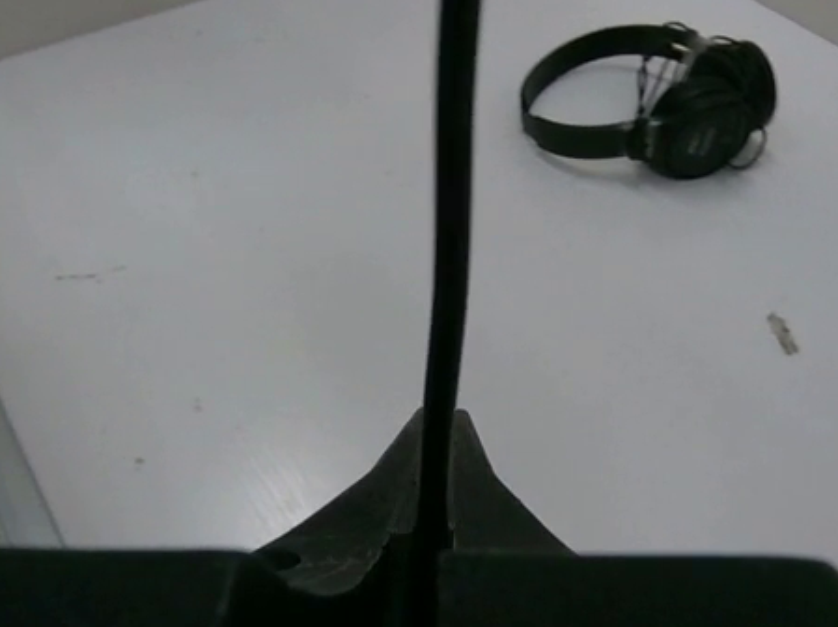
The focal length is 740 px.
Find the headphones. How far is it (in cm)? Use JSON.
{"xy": [700, 114], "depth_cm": 47.6}
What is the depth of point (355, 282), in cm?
44.5
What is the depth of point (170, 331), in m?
0.416
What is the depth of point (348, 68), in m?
0.585
